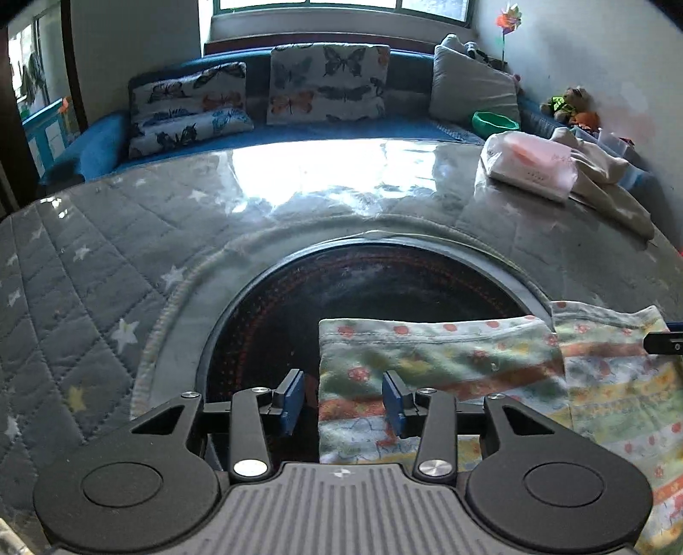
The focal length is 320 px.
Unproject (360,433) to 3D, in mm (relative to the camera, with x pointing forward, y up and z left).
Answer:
(156, -69, -9)

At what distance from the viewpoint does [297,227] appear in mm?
266

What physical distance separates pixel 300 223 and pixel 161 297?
13.2cm

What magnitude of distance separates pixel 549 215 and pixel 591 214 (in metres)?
0.11

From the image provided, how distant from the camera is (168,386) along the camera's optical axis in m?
0.16

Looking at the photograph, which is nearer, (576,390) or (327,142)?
(576,390)

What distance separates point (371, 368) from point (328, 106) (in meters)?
1.54

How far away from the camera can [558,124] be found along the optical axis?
51.60 inches

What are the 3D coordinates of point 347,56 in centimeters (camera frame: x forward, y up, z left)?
(125.2, 122.6, -1.4)

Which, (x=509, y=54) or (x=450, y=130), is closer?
(x=450, y=130)

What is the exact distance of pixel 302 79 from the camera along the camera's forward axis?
1281mm

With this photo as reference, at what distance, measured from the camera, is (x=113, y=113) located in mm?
1102

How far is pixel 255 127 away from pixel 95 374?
58.04 inches

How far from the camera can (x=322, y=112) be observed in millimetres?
1357

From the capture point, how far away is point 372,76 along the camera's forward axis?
133.9cm

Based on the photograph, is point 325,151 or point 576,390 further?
point 325,151

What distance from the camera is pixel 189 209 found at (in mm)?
280
